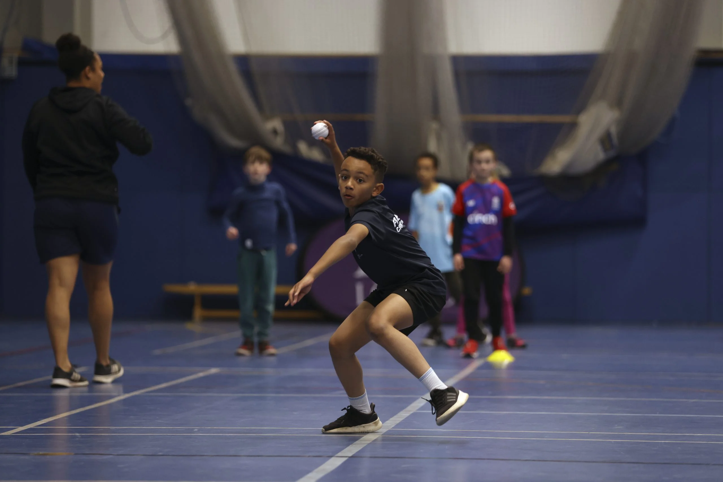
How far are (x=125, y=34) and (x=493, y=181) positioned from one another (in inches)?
281

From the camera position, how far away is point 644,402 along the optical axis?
8406 millimetres

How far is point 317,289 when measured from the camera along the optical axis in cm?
1869

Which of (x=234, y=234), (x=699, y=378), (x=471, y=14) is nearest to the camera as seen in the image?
(x=699, y=378)

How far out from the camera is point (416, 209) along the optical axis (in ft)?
47.6

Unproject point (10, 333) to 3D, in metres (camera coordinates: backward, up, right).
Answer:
(-15.78, -0.83, -3.14)

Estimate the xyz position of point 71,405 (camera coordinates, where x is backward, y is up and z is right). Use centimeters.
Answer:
(-805, -75, -132)

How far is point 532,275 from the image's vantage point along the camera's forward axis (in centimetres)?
1908

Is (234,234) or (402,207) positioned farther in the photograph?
(402,207)

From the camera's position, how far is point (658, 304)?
18.7 m

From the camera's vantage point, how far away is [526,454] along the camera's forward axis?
19.4 feet

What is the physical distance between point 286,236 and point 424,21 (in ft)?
15.7

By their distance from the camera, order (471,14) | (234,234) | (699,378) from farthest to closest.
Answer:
(471,14) > (234,234) > (699,378)

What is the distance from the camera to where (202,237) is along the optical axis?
19.8m

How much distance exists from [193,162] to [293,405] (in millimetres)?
11706

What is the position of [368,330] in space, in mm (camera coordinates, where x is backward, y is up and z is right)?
(-6594, -335, 26)

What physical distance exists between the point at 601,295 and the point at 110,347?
22.2ft

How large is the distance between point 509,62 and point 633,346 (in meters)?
3.35

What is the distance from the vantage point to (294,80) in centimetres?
1700

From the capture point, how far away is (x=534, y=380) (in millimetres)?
9992

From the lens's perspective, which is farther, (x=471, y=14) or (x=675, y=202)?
(x=675, y=202)

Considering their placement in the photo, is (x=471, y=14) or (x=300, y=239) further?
(x=300, y=239)

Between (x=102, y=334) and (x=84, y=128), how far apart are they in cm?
116
